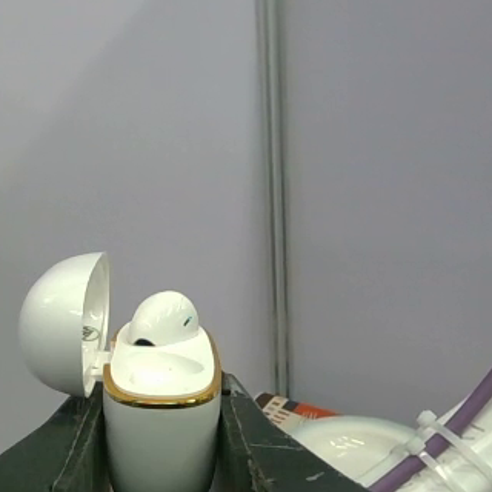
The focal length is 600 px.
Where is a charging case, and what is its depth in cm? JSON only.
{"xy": [162, 391], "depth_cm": 10.8}
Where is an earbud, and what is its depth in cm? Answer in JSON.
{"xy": [166, 319], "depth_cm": 13.3}
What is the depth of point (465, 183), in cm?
82.8
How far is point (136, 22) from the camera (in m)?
0.854
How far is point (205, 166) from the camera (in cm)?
97.4
